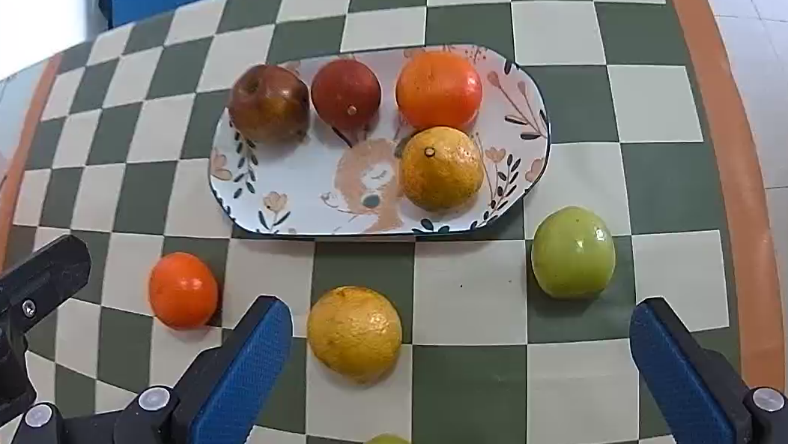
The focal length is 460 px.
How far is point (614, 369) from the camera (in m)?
0.28
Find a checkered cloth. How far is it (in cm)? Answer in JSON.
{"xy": [543, 442], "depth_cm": 27.1}
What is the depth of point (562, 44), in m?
0.39
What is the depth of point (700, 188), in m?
0.33
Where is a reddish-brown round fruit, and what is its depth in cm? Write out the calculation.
Location: (347, 94)
Edge pixels: (321, 118), (370, 69)
Span in pixels = √((370 − 321)² + (118 − 69)²) = 69 px
Actual span ≈ 5.1 cm
Distance = focal length × actual span / span in pixels = 460 × 5.1 / 69 = 34.0 cm
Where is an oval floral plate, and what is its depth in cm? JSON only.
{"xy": [331, 181], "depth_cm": 34.9}
